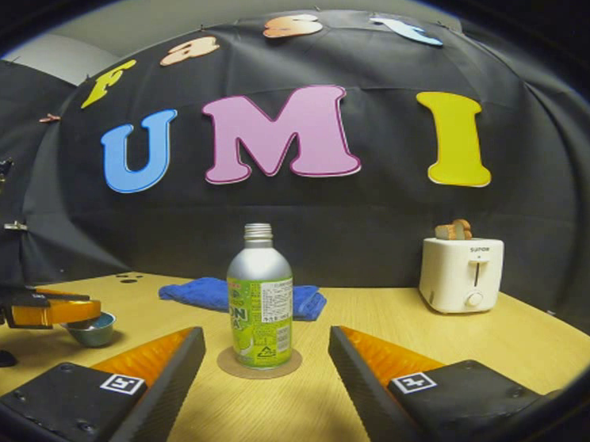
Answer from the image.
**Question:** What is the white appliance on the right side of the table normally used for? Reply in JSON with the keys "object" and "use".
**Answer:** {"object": "toaster", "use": "toasting bread"}

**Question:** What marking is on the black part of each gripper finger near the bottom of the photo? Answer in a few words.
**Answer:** A black-and-white square tag

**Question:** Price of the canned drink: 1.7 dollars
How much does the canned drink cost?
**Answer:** The canned drink costs 1.7 dollars.

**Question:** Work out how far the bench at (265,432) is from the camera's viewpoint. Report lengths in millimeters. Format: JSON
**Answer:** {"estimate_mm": 134}

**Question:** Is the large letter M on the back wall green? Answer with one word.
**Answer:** No

